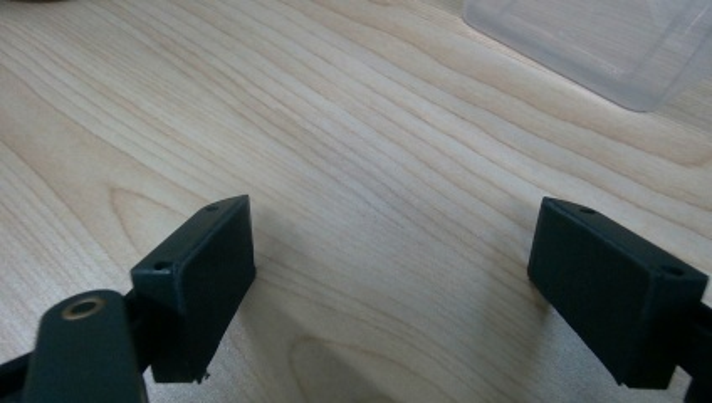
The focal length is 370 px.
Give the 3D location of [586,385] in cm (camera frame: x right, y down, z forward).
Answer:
(5.7, 4.5, 8.9)

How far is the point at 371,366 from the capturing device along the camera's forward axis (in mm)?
92

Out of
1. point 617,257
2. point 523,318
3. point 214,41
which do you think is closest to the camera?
point 617,257

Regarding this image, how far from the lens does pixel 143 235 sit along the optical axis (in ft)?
0.357

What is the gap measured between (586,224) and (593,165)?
0.191ft

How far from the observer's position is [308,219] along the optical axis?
111 mm

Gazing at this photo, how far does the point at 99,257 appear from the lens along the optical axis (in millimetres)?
106

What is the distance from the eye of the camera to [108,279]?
0.103m

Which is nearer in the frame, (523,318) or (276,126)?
(523,318)

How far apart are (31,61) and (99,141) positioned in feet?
0.187

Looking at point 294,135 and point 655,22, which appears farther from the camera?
point 655,22

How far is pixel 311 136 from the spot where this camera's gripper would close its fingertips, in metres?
0.040

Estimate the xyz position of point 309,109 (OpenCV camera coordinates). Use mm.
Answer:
(-16, -33, 131)

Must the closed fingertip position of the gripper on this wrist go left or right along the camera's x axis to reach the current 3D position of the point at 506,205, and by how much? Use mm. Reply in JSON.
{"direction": "right", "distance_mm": 38}

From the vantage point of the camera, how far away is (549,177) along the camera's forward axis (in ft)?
0.384

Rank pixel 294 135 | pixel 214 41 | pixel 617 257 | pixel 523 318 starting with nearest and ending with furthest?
pixel 617 257 < pixel 523 318 < pixel 294 135 < pixel 214 41

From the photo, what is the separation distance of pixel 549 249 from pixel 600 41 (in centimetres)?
11.3

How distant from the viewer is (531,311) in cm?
9.8

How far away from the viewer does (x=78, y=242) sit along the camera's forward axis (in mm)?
108

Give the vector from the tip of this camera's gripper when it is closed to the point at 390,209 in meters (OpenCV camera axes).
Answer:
(0.002, -0.004, 0.000)

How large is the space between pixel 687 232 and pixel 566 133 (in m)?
0.045

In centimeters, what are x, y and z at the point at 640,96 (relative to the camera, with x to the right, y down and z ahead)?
(10.4, -3.8, 13.2)

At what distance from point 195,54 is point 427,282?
0.125 m

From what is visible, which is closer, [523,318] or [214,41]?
[523,318]

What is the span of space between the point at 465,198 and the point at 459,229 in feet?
0.035

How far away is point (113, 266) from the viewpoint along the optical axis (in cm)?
10.4

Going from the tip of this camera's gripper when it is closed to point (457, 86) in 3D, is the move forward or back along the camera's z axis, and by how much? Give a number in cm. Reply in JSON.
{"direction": "forward", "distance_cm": 2.3}
